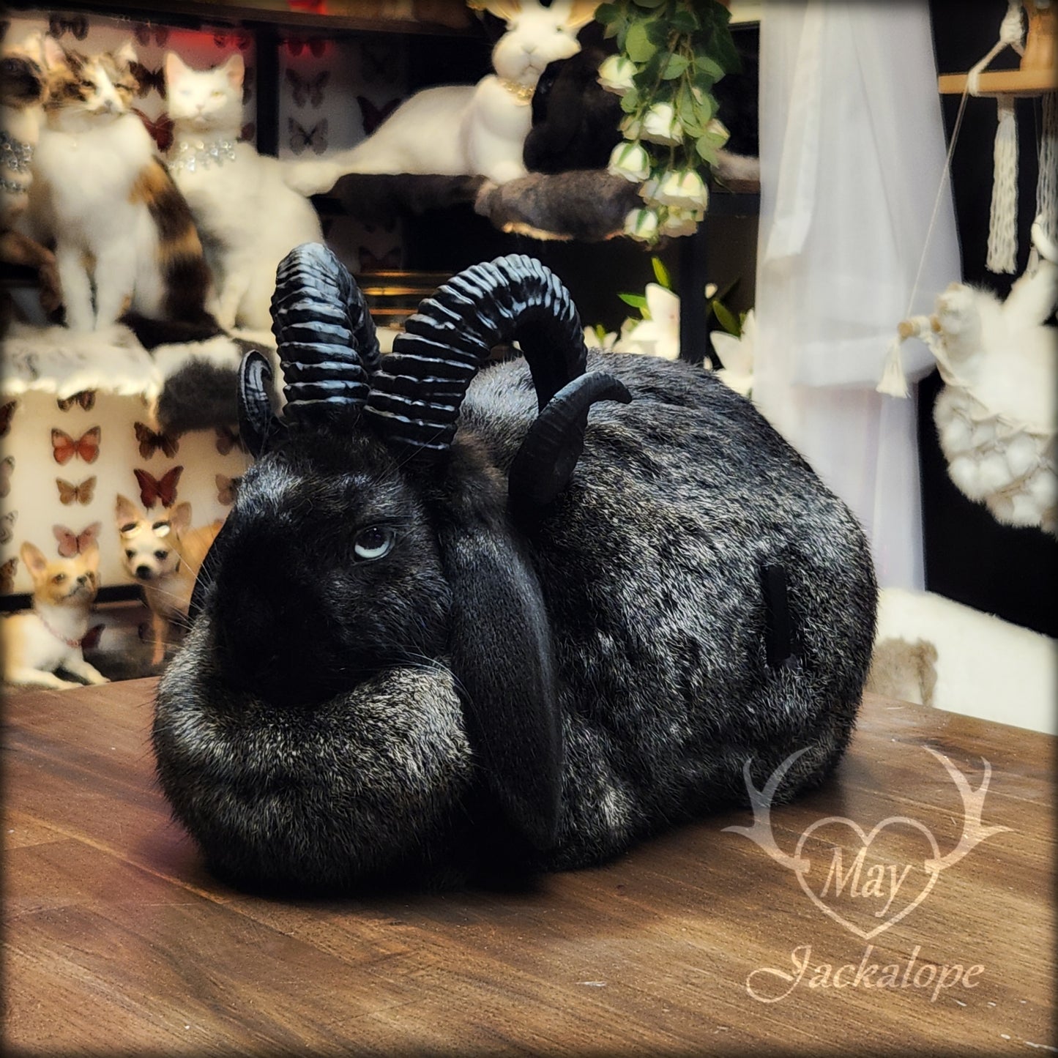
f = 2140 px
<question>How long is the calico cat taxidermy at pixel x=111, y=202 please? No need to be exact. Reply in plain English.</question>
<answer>My estimate is 0.3 m.</answer>
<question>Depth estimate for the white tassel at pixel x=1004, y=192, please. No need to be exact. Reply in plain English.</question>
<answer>I'd say 1.8 m.</answer>
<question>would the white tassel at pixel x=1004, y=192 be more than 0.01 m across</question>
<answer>yes</answer>
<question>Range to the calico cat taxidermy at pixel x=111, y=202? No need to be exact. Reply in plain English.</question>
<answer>Roughly 2.1 m from the viewpoint.</answer>
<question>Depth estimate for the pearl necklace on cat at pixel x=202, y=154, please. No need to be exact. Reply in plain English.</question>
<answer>I'd say 2.2 m.</answer>
